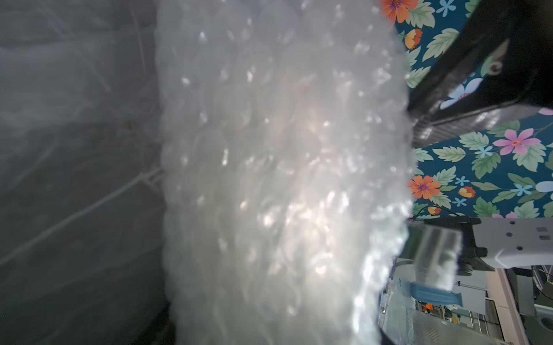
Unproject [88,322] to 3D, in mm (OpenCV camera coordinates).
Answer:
(-59, 46, 63)

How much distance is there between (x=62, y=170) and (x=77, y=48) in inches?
1.48

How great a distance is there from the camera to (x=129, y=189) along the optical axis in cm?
7.2

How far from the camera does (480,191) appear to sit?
0.555 meters

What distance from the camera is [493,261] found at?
10.99 inches

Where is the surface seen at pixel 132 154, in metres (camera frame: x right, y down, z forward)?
(-0.052, -0.007, 0.073)

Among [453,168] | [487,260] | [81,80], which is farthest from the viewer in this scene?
[453,168]

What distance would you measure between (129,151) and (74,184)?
0.061ft

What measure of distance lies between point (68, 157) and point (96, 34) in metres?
0.041

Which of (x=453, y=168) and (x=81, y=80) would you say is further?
(x=453, y=168)

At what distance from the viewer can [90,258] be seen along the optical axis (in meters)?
0.064

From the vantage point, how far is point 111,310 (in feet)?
0.224

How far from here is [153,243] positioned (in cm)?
7.8

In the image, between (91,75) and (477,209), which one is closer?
(91,75)

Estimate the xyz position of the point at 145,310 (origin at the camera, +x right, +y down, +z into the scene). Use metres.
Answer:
(-0.049, 0.051, 0.076)

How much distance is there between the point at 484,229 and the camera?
11.79 inches

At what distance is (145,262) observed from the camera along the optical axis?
0.250 feet

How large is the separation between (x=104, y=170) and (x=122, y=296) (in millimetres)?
44

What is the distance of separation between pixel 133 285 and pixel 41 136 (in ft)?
0.181

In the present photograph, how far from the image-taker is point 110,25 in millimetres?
70

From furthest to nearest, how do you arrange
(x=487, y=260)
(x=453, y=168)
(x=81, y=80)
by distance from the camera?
1. (x=453, y=168)
2. (x=487, y=260)
3. (x=81, y=80)
